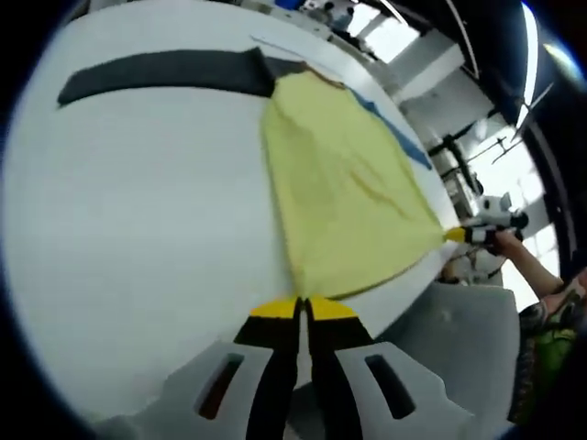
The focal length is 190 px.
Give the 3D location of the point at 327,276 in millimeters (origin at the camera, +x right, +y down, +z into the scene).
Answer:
(21, 49, 148)

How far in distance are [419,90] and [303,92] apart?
4.455 m

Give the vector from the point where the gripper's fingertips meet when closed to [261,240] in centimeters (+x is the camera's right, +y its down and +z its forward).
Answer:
(-2.6, -3.2, 1.7)

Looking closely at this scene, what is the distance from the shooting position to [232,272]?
120 mm

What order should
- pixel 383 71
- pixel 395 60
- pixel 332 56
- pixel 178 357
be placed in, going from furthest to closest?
1. pixel 395 60
2. pixel 383 71
3. pixel 332 56
4. pixel 178 357

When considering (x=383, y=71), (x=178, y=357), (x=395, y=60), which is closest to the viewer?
(x=178, y=357)

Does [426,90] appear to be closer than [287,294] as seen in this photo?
No

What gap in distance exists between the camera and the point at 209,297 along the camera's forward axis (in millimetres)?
105

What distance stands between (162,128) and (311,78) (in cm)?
29.4

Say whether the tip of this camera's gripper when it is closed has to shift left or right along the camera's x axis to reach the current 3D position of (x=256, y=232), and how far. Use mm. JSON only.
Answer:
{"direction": "left", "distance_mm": 31}

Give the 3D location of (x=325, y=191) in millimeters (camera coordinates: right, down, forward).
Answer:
(24, -24, 193)

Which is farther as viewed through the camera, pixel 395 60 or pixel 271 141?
pixel 395 60

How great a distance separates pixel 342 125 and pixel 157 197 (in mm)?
270

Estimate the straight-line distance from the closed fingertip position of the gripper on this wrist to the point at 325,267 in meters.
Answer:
0.035

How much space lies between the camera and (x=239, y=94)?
0.192m

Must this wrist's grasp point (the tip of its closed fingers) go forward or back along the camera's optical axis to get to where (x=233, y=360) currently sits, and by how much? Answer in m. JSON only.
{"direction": "back", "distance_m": 0.072}

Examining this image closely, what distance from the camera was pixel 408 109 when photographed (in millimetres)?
3342

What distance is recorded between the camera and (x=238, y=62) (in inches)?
8.53

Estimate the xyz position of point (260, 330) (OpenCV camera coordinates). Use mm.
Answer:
(-18, 51, 74)

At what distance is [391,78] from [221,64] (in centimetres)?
286.5

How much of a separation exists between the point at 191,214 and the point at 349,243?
14.0 cm

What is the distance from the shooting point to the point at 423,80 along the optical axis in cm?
268.3

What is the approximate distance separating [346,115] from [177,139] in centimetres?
27.4

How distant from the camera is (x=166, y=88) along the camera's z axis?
13.8cm

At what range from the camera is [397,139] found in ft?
1.466

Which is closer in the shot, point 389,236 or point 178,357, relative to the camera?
point 178,357

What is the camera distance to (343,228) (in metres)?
0.186
